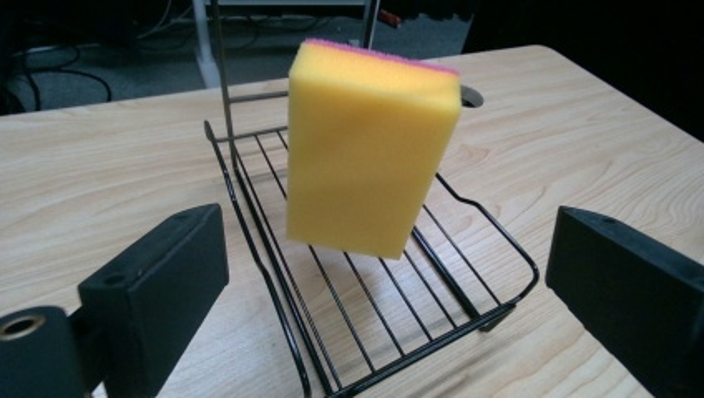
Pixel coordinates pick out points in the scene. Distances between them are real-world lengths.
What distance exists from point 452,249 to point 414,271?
3.9 centimetres

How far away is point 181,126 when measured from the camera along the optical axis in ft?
1.034

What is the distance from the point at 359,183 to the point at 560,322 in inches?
7.25

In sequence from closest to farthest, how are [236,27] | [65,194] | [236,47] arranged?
[65,194] → [236,47] → [236,27]

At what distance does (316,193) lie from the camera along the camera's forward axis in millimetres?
178

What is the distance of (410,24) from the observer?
2193 mm

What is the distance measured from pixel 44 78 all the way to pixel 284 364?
5.353 ft

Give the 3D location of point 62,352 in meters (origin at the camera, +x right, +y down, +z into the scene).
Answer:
(-0.040, 0.021, 0.050)

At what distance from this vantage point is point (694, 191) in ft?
1.216

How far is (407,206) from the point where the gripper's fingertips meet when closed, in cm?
6.8

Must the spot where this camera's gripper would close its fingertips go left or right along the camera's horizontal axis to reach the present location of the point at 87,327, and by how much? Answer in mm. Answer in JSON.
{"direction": "left", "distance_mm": 54}

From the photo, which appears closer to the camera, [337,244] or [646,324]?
[646,324]

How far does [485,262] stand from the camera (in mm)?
270

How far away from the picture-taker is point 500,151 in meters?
0.364

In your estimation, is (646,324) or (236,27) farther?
(236,27)

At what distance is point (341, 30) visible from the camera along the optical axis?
1.914 m

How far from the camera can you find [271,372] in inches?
7.80

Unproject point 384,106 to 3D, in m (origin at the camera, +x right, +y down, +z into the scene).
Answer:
(0.013, -0.036, 0.141)

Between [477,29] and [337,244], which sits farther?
[477,29]

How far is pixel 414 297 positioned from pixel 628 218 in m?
0.234

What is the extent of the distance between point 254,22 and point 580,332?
1968 millimetres

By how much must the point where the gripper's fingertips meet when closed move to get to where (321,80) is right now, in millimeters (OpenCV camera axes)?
(-22, -51, 24)

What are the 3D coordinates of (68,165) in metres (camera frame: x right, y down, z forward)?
(-0.212, -0.025, 0.268)

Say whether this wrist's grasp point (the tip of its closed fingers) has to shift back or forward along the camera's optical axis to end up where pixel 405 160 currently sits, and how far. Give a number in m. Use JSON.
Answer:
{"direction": "forward", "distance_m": 0.046}

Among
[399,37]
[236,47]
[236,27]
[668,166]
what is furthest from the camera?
[399,37]

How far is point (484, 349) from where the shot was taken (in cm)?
22.5

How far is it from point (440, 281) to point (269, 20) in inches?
76.74
